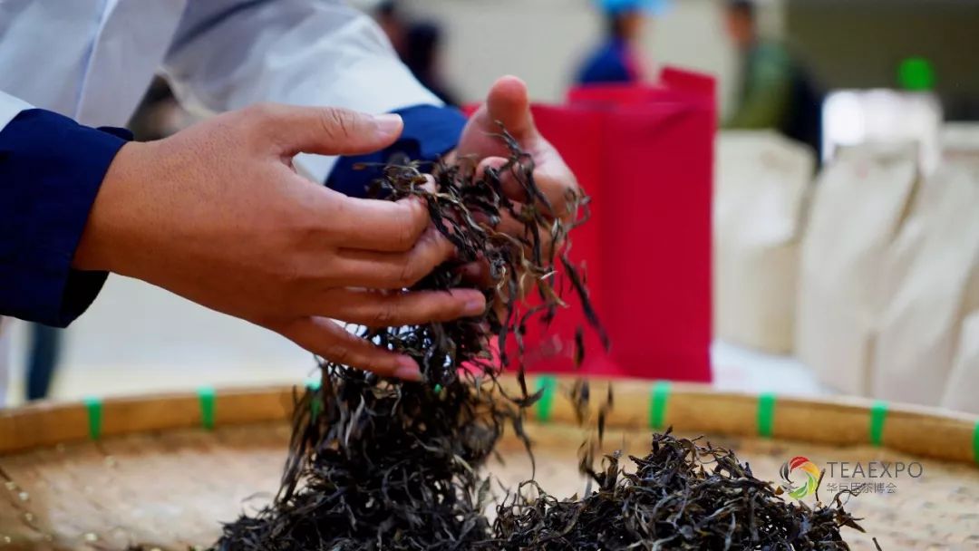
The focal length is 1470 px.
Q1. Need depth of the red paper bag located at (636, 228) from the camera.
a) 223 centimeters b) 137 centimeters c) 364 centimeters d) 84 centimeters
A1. b) 137 centimeters

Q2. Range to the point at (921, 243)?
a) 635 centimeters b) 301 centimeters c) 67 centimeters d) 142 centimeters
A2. d) 142 centimeters

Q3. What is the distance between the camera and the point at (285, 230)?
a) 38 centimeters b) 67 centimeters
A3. b) 67 centimeters

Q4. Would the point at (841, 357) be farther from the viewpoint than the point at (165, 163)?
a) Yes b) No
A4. a) Yes

